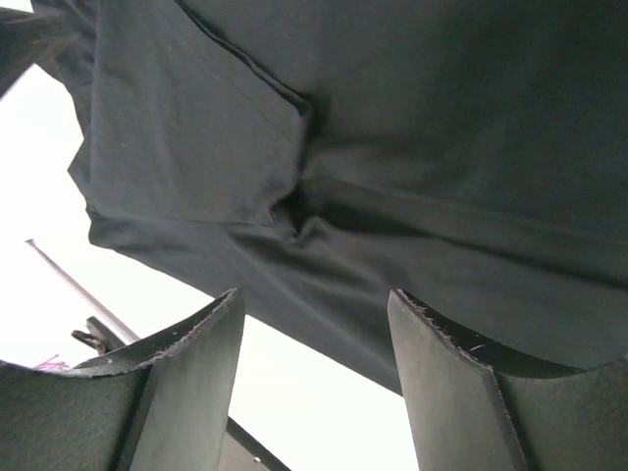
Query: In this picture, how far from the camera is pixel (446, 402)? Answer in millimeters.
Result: The camera is 86 millimeters from pixel (446, 402).
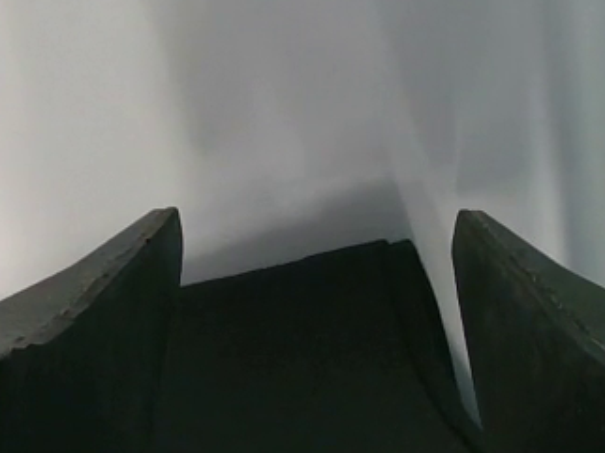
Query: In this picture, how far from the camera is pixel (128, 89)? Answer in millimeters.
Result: The camera is 193 millimeters from pixel (128, 89).
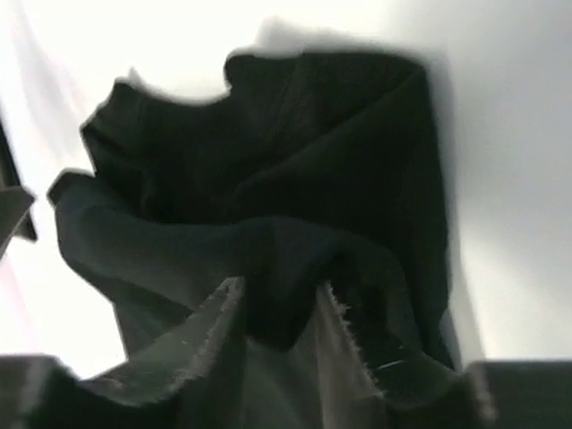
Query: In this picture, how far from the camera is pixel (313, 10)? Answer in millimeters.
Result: The camera is 180 millimeters from pixel (313, 10).
